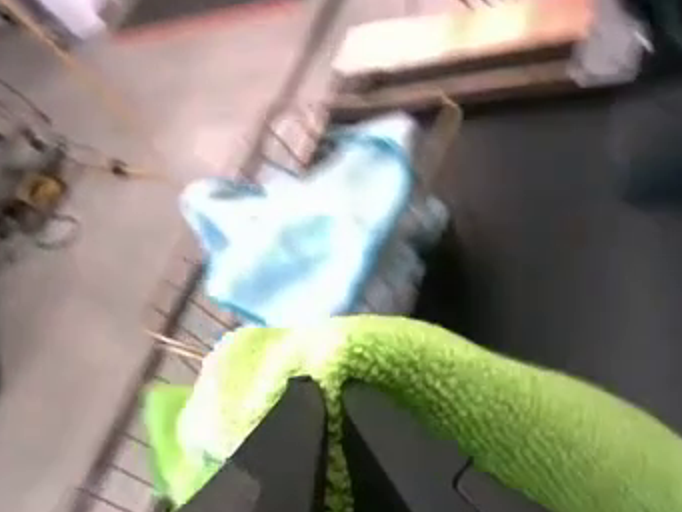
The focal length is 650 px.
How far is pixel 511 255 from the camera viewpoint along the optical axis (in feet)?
1.98

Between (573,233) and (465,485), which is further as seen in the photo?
(573,233)

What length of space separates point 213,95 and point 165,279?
3.210 ft

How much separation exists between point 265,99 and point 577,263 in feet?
7.22

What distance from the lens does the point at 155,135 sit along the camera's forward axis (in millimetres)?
2856

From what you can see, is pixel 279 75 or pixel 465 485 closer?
pixel 465 485

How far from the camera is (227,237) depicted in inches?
22.76

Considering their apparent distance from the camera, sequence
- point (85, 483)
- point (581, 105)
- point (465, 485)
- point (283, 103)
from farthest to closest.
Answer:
1. point (283, 103)
2. point (85, 483)
3. point (581, 105)
4. point (465, 485)

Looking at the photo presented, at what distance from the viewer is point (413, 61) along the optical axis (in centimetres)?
81.3

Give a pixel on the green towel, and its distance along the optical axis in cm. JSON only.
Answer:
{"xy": [315, 373], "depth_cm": 10.3}

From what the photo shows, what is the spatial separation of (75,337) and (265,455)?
2.41 meters

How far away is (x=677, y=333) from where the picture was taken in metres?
0.50

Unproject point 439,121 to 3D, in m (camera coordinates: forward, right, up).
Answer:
(0.741, 0.105, 0.148)

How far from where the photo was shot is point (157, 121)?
9.573ft

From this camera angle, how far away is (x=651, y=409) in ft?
1.56

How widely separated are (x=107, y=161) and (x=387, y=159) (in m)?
2.63

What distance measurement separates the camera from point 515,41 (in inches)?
29.33

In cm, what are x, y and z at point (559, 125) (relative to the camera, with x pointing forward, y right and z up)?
(66.4, 20.9, 12.6)
